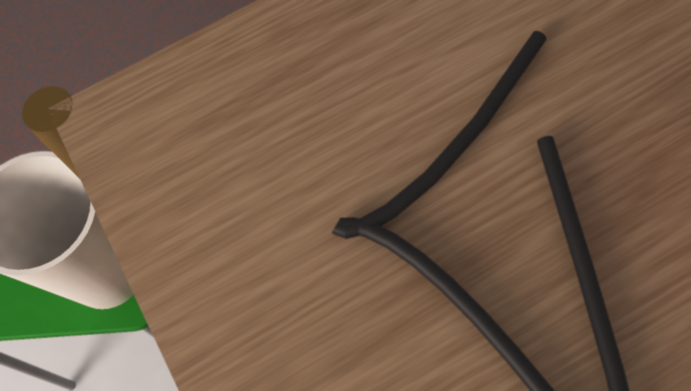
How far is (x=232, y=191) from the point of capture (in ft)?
0.86

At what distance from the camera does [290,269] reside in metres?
0.25

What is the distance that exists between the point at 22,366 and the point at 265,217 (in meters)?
0.45

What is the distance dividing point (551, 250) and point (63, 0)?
192.6 cm

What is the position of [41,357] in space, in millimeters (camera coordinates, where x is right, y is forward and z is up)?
(-293, 723, -156)

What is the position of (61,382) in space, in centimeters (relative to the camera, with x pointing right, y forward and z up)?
(-25.7, 68.0, -17.0)

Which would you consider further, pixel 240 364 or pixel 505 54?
pixel 505 54

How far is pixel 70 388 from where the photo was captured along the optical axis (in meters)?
0.70

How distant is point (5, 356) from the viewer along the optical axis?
1.928 ft

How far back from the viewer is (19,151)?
175.5 centimetres

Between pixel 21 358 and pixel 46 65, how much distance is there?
4.230ft

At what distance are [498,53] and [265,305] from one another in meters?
0.12

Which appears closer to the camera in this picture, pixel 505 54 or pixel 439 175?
pixel 439 175

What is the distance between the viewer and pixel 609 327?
0.23 meters

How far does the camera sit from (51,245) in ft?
1.55

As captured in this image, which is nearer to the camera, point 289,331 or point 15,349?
point 289,331

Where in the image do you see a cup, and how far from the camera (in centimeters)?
[50,227], 46.6 centimeters

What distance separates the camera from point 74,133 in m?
0.28
